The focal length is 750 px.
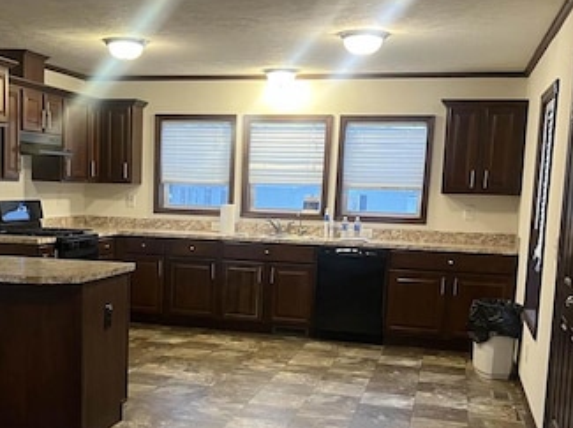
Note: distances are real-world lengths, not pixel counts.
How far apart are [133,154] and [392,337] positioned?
124 inches

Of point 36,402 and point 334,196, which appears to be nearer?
point 36,402

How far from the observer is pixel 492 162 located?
6.93 meters

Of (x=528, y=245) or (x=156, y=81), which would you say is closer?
(x=528, y=245)

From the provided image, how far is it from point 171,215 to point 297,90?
180 centimetres

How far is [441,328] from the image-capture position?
6734 millimetres

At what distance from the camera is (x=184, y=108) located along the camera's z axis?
25.8 ft

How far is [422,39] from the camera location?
5713 millimetres

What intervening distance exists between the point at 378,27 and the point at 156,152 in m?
3.36

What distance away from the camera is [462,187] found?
22.9 ft

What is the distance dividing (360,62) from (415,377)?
9.28 feet

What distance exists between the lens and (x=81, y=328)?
3.73 m

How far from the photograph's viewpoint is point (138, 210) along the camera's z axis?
7963mm

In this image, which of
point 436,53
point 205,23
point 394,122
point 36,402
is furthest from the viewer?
point 394,122

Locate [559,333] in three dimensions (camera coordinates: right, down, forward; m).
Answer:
(1.30, 0.58, 3.77)

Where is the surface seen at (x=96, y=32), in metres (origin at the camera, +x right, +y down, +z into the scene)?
(-1.39, -1.32, 5.51)

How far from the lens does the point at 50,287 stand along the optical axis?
374 centimetres

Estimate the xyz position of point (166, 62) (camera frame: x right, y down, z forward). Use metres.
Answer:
(-1.10, -1.37, 6.93)

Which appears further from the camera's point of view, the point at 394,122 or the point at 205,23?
the point at 394,122

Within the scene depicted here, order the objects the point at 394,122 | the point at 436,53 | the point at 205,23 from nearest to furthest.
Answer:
the point at 205,23, the point at 436,53, the point at 394,122

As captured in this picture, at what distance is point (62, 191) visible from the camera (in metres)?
7.57

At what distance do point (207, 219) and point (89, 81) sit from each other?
190 cm

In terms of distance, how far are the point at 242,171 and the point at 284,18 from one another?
2910 mm
